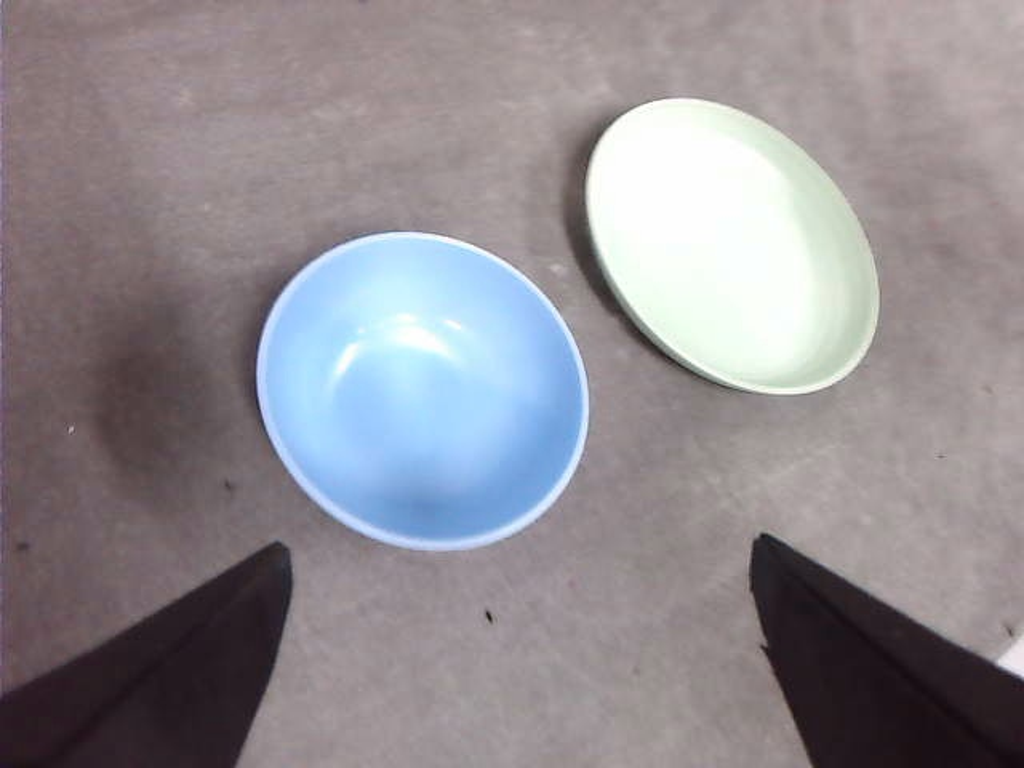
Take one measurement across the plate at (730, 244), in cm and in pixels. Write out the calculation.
Physical size: about 19.9 cm
Edge pixels: (619, 119), (841, 378)
Size in the image = sqrt((841 - 619)^2 + (378 - 119)^2) = 341 px
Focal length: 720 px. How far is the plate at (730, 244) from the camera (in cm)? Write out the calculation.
Distance from the camera = focal length * physical size / size in the image = 720 * 19.9 / 341 = 42.0 cm
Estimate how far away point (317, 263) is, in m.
0.293
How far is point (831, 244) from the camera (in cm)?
47.4
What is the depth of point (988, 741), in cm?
6.8
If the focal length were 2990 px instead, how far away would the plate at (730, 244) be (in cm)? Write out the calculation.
Distance from the camera = focal length * physical size / size in the image = 2990 * 19.9 / 341 = 174.5 cm
